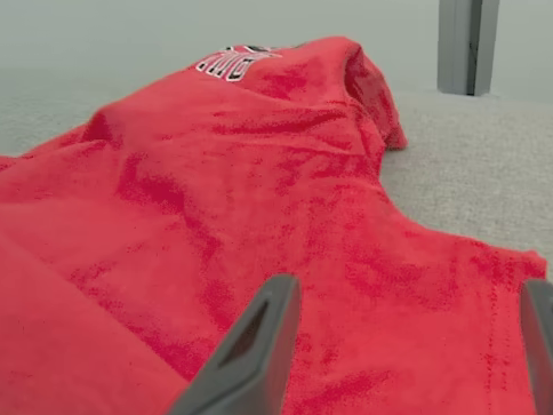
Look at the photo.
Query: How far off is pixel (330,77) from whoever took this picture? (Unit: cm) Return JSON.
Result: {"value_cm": 23.0}
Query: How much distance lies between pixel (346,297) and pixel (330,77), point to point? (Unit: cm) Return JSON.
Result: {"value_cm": 9.9}
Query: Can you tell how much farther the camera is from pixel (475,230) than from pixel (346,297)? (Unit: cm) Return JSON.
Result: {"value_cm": 4.9}
